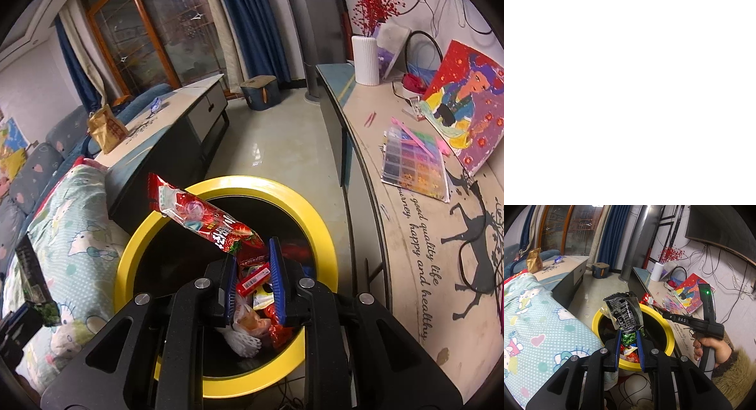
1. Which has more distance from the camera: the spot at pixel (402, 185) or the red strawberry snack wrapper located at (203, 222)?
The spot at pixel (402, 185)
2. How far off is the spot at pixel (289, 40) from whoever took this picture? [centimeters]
Approximately 129.5 cm
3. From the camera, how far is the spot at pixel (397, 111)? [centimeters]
Approximately 39.3 cm
